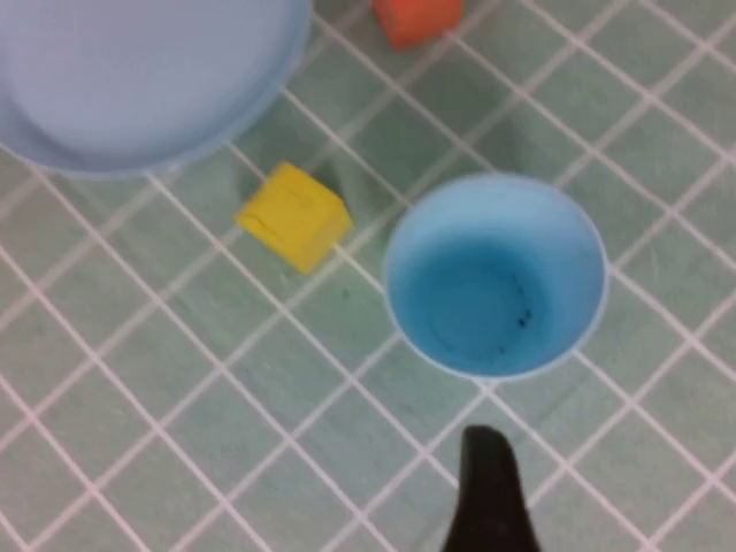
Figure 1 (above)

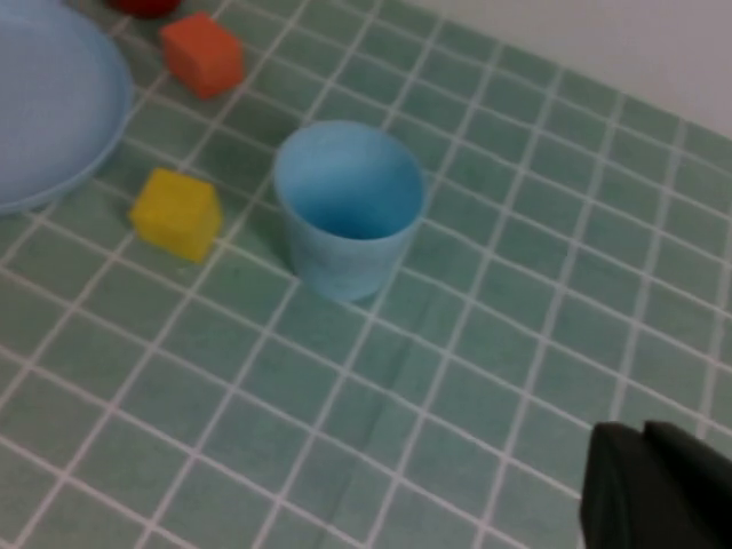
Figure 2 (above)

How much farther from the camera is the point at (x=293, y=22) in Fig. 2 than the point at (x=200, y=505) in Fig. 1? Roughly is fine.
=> 20 centimetres
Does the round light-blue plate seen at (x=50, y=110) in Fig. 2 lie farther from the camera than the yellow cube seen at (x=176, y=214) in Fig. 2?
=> yes
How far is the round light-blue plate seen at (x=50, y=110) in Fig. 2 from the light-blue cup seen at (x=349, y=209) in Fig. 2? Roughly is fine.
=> 20 centimetres
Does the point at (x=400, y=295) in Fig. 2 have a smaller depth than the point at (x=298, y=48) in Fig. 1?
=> no
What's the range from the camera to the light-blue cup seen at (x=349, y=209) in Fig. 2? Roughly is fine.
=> 41 centimetres
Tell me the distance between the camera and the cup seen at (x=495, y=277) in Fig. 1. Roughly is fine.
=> 32 centimetres
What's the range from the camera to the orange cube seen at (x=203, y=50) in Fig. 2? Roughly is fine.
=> 44 centimetres
